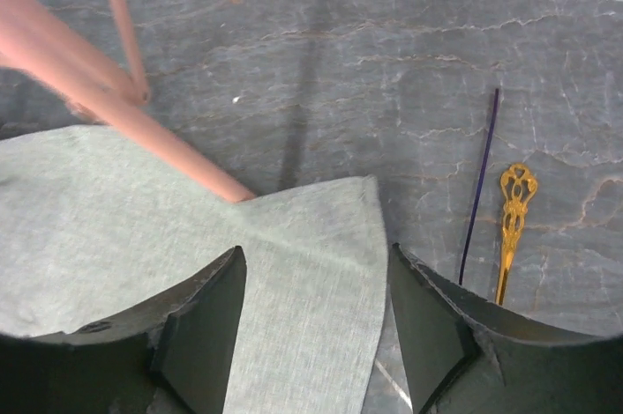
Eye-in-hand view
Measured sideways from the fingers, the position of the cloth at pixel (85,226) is 18.7cm left.
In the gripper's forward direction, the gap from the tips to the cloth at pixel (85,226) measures 10.1cm.
